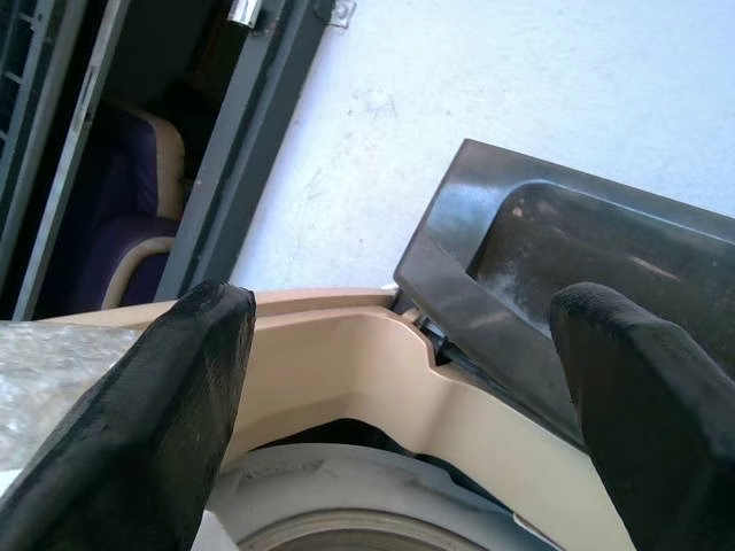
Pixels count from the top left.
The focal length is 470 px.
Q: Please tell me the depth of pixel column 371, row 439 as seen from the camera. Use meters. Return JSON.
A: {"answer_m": 0.400}
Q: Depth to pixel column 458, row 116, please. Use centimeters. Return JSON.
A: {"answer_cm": 55.3}
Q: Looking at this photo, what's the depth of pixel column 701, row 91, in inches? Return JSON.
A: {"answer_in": 16.9}
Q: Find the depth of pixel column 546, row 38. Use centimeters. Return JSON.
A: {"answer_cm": 51.1}
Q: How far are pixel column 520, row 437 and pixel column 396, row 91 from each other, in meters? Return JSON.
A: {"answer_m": 0.436}
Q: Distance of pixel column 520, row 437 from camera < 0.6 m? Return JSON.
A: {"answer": true}
